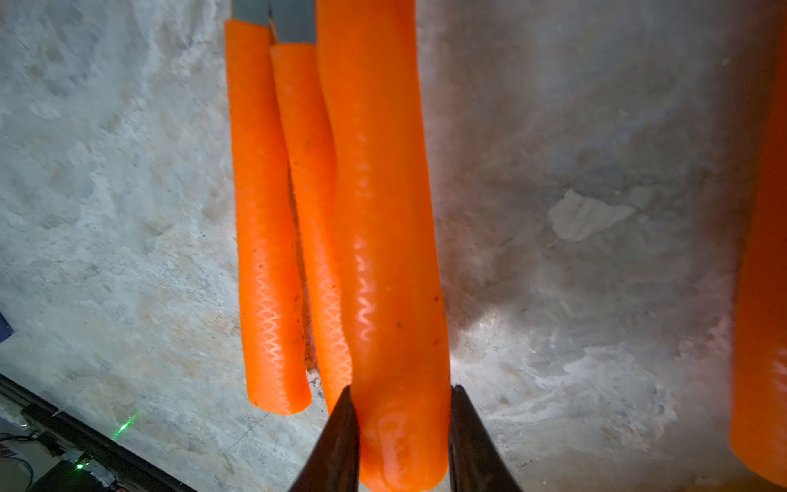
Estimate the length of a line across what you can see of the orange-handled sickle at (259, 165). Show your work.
Real size ~ 13.9 cm
Opposite edges: (248, 22), (280, 413)
Apparent size = sqrt((280 - 248)**2 + (413 - 22)**2) = 392 px
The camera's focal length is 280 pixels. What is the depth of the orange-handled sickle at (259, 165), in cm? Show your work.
Depth = focal length * real size / apparent size = 280 * 13.9 / 392 = 9.9 cm
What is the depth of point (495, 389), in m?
0.12
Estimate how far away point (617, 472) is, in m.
0.12
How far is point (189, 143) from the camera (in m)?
0.11
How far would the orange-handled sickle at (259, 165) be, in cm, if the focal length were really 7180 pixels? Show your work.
Depth = focal length * real size / apparent size = 7180 * 13.9 / 392 = 254.6 cm
